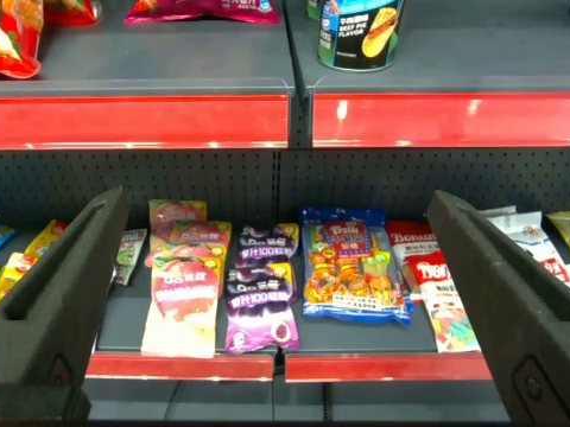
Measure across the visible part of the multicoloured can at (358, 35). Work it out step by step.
Actual size ≈ 6.2 cm
Opposite edges: (320, 35), (398, 35)
Apparent size = 398 - 320 = 78 px
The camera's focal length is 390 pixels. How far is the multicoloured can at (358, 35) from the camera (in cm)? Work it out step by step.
Depth = focal length * actual size / apparent size = 390 * 6.2 / 78 = 31.0 cm
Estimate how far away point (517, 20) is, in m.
0.407
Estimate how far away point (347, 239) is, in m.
0.690
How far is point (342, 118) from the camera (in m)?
0.290
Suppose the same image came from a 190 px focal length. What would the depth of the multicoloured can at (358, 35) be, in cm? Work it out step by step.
Depth = focal length * actual size / apparent size = 190 * 6.2 / 78 = 15.1 cm
